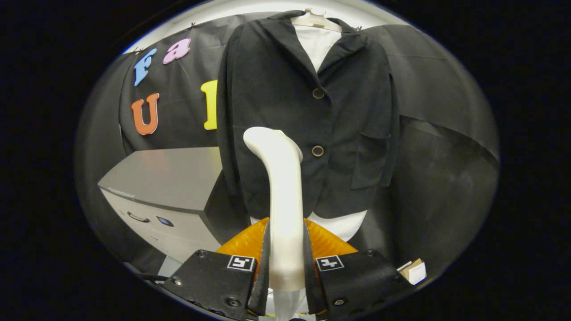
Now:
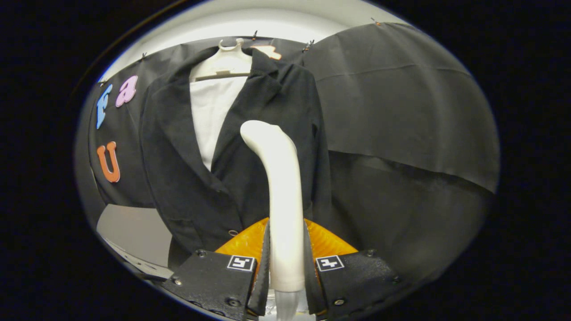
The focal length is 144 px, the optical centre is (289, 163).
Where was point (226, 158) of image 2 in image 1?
[332, 76]
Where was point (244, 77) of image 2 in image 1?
[338, 32]
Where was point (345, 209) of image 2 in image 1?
[395, 173]
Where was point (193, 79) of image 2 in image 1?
[292, 23]
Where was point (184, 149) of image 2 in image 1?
[299, 55]
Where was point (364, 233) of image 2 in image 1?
[409, 200]
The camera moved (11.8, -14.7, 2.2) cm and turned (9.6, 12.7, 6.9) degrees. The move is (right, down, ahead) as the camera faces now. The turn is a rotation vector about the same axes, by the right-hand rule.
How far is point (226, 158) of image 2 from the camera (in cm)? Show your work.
Same point in image 1: (332, 76)
Lens distortion: too large to triangulate
Depth ≈ 23.6 cm
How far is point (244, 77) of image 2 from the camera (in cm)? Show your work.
Same point in image 1: (338, 32)
Lens distortion: too large to triangulate
Depth ≈ 22.2 cm
